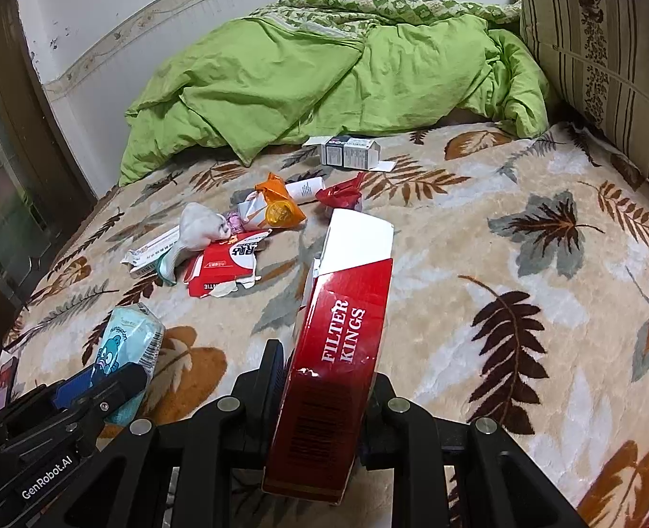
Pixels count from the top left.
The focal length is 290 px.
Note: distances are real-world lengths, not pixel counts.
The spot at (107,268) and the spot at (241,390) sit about 42.8 cm from each other.
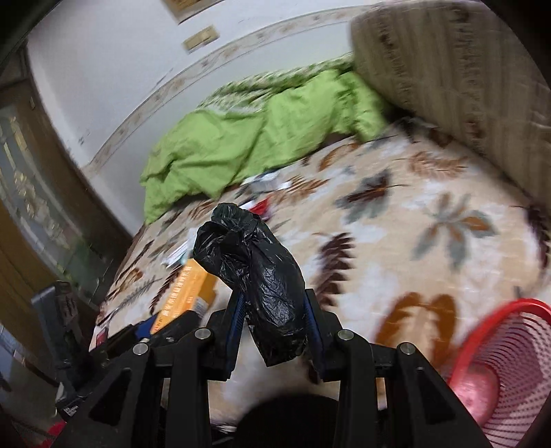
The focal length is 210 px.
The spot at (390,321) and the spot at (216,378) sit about 20.8 cm from each other.
